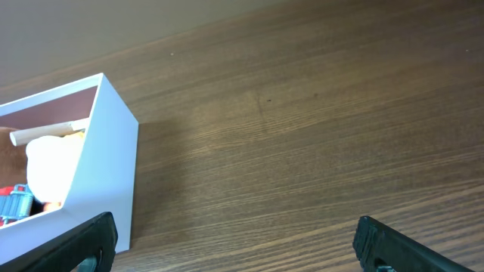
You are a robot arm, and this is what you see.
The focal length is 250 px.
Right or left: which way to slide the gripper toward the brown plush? Left, that's it.
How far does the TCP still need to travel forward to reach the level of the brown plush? It's 0.162 meters.
